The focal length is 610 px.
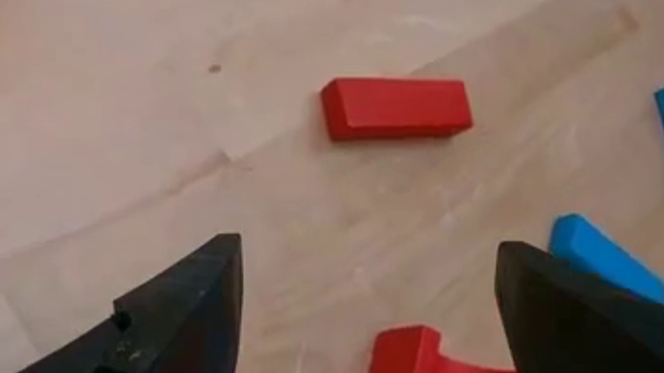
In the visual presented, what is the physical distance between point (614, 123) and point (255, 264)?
27.3cm

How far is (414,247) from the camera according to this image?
0.279 m

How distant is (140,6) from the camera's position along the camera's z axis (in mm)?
242

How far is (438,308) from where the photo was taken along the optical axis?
278 mm

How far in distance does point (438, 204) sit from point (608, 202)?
0.439 feet

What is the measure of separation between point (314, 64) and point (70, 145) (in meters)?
0.115

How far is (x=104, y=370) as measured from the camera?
62mm

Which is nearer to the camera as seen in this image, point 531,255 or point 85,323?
point 531,255

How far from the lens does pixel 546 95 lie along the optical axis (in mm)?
366

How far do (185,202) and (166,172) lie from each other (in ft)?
0.044

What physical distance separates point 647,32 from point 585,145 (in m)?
0.149

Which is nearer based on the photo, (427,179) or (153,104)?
(153,104)

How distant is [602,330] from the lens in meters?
0.077

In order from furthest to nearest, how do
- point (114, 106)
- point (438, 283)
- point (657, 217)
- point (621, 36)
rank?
point (621, 36), point (657, 217), point (438, 283), point (114, 106)

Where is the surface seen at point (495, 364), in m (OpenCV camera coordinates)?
(0.075, 0.082, 0.286)

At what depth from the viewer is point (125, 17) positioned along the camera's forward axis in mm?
238

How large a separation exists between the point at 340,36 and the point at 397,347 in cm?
14.7

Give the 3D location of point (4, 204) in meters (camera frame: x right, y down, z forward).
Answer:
(-0.107, 0.006, 0.197)

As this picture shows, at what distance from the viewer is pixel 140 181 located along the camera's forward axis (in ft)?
0.730

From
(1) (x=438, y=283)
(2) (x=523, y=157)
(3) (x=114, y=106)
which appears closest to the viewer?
(3) (x=114, y=106)

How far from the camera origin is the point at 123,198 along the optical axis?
218 millimetres

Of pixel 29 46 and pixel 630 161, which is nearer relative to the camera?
pixel 29 46

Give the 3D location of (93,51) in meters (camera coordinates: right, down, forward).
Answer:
(-0.090, -0.051, 0.227)
